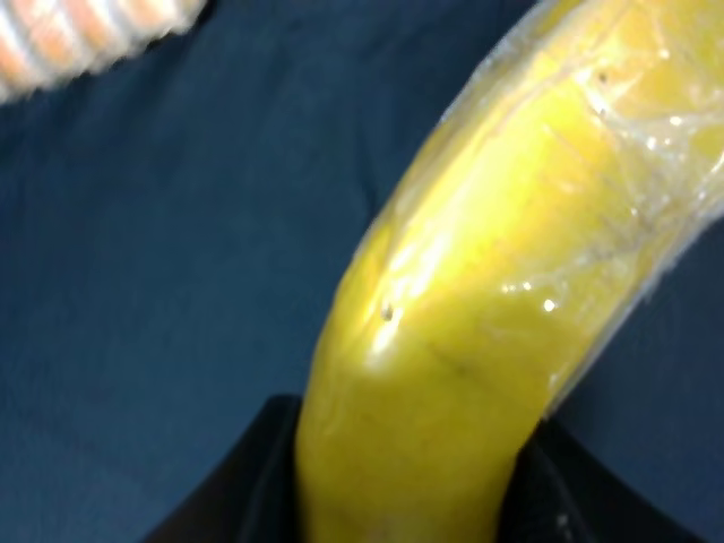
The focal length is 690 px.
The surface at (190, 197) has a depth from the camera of 28.9cm.
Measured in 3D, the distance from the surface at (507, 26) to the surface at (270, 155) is 10.7cm.
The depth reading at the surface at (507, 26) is 27.2cm.
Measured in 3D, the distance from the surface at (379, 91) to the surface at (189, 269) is 10.9cm.
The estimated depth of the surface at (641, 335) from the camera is 28.9cm.
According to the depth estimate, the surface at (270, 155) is 28.5cm from the camera.
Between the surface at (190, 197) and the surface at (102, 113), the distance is 4.9cm.
